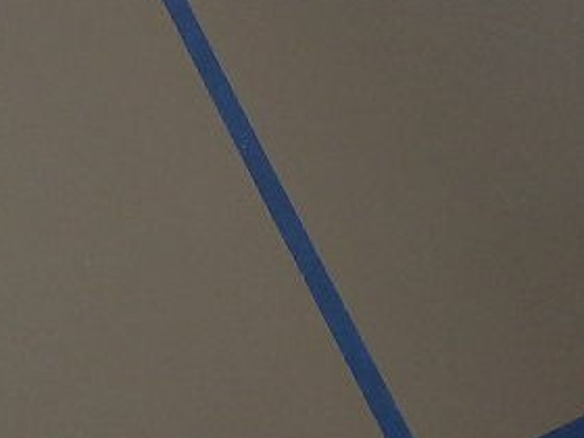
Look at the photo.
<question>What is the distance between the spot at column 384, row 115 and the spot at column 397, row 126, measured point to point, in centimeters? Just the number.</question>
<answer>0.7</answer>
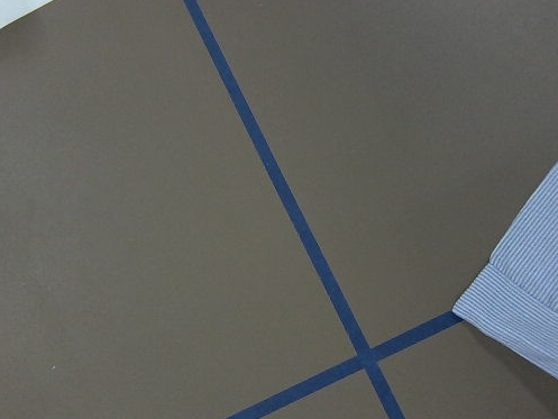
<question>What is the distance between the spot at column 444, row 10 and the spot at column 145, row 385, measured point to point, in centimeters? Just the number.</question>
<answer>37.5</answer>
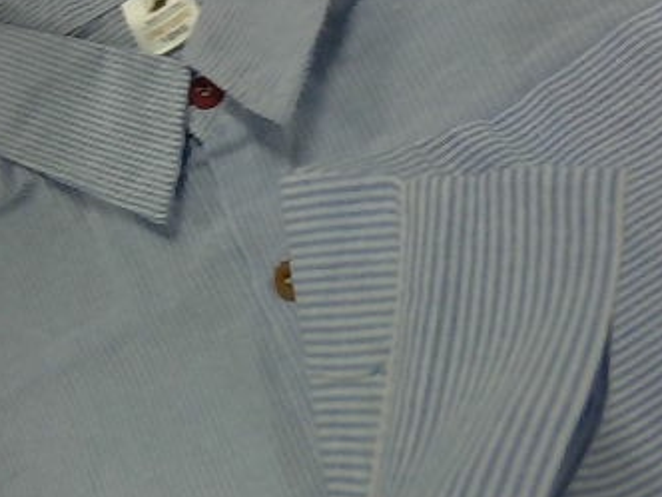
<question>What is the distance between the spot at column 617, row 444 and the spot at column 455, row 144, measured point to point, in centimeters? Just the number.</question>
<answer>9.6</answer>
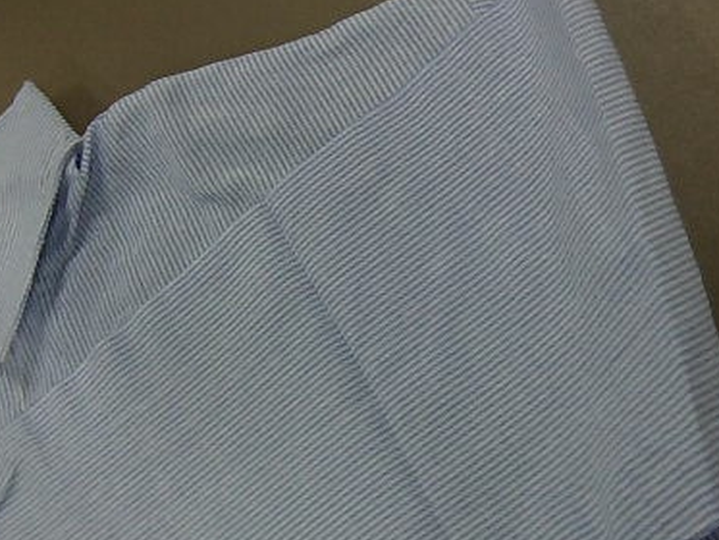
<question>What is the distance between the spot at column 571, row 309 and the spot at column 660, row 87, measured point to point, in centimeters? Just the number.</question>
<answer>8.6</answer>
